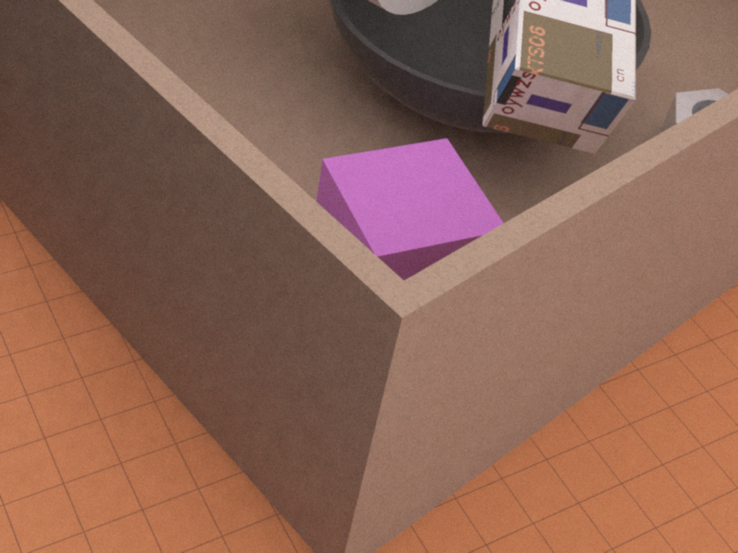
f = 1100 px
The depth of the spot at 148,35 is four hundred ninety-six millimetres.
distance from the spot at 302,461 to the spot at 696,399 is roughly one hundred sixty-two millimetres
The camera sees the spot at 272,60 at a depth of four hundred ninety-six millimetres.
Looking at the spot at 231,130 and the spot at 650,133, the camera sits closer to the spot at 231,130.
